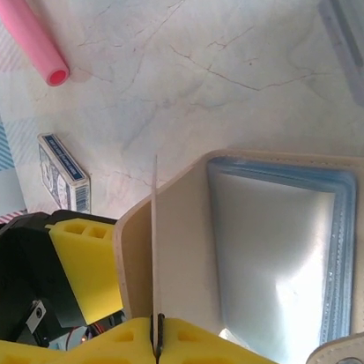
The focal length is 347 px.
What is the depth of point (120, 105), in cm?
23.7
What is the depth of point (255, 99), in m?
0.14
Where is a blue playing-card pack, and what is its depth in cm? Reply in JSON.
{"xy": [64, 171], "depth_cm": 33.0}
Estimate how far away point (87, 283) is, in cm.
17.0
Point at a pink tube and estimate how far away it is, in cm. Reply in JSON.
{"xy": [28, 40], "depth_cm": 28.6}
